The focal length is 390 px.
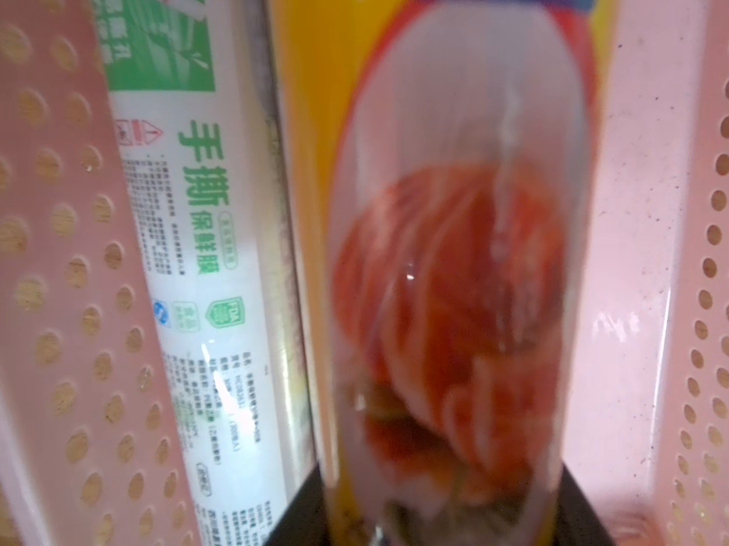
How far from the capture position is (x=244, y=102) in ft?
0.413

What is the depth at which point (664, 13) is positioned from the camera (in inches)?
5.58

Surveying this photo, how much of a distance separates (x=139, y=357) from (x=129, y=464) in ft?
0.107

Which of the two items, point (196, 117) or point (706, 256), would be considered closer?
point (196, 117)

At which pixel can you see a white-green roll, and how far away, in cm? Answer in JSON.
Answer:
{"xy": [184, 170], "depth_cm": 12.7}

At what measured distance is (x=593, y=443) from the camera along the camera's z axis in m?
0.213

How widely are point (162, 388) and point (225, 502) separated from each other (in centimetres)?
4.7

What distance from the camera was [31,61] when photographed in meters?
0.112

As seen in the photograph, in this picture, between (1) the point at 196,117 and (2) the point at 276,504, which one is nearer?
(1) the point at 196,117

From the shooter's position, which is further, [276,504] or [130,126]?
[276,504]

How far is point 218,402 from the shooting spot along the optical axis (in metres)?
0.153

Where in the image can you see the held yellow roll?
[451,260]

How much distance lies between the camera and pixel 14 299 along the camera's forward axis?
114 mm

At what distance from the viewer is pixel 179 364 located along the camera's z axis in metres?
0.149

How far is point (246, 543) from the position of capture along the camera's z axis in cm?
17.4

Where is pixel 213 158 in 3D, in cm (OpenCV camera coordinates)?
(-4.4, -3.3, 12.7)

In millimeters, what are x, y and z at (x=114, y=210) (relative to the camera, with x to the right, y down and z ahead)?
(-76, -19, 139)

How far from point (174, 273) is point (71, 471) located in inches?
2.21

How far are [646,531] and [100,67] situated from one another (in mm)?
329
